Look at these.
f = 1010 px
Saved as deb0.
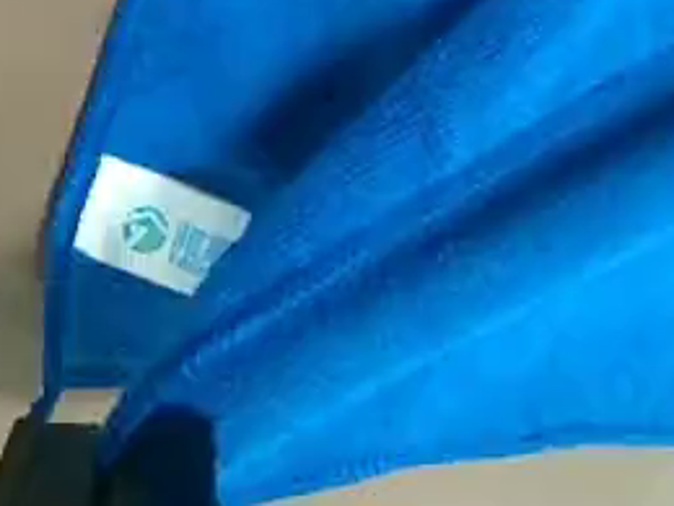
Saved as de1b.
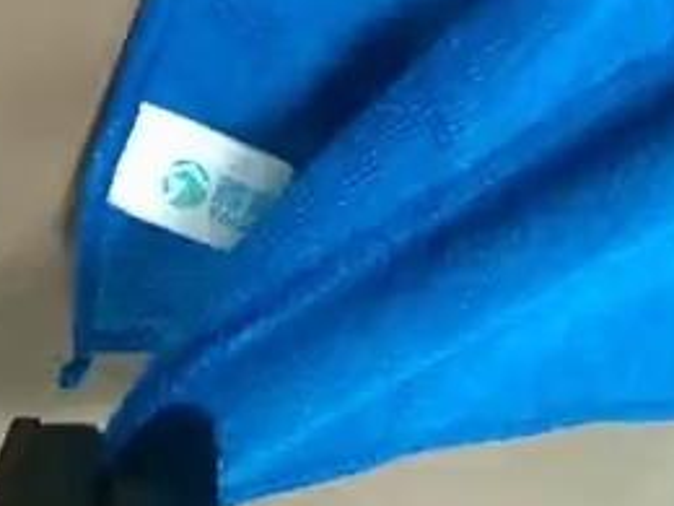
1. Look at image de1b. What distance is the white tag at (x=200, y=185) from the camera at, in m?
0.200 m.
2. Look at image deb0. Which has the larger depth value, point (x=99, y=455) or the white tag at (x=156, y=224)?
The white tag at (x=156, y=224).
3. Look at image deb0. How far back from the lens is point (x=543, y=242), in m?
0.236 m.
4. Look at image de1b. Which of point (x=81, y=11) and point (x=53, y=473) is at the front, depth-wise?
Point (x=53, y=473).
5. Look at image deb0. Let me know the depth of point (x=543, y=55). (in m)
0.223 m.
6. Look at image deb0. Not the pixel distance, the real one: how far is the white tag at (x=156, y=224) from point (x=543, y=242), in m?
0.087 m.
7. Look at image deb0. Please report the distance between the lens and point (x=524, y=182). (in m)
0.234 m.
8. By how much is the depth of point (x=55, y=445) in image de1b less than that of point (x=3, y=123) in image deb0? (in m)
0.053 m.
